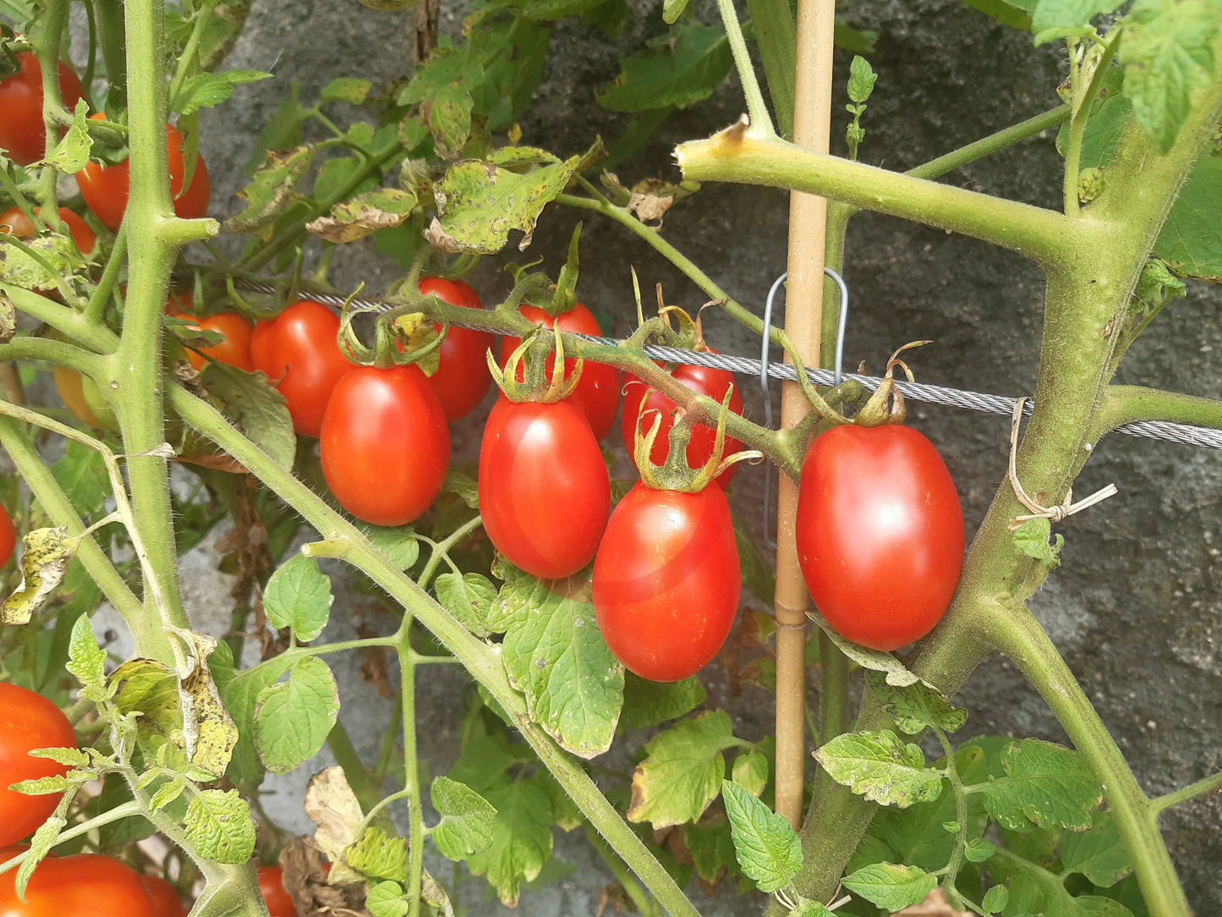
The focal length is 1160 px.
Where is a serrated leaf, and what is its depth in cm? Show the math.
Pixel: (561, 661)
Endpoints: (507, 565), (598, 754)
Span in pixels = √((598 − 507)² + (754 − 565)²) = 210 px
Physical span ≈ 6.4 cm
Distance = focal length × physical span ÷ span in pixels = 1160 × 6.4 ÷ 210 = 35.4 cm
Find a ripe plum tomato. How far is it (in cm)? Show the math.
Pixel: (879, 532)
Endpoints: (862, 427), (894, 647)
Span in pixels = √((894 − 862)² + (647 − 427)²) = 222 px
Physical span ≈ 6.0 cm
Distance = focal length × physical span ÷ span in pixels = 1160 × 6.0 ÷ 222 = 31.4 cm
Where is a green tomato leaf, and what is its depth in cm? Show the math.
Pixel: (1041, 788)
Endpoints: (969, 787), (1101, 791)
Span in pixels = √((1101 − 969)² + (791 − 787)²) = 132 px
Physical span ≈ 3.6 cm
Distance = focal length × physical span ÷ span in pixels = 1160 × 3.6 ÷ 132 = 31.6 cm
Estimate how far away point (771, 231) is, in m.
0.464
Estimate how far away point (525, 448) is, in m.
0.344
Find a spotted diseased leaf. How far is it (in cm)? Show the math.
Pixel: (493, 205)
Endpoints: (425, 233), (577, 169)
Span in pixels = √((577 − 425)² + (233 − 169)²) = 165 px
Physical span ≈ 5.0 cm
Distance = focal length × physical span ÷ span in pixels = 1160 × 5.0 ÷ 165 = 35.2 cm
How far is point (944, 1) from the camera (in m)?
0.415
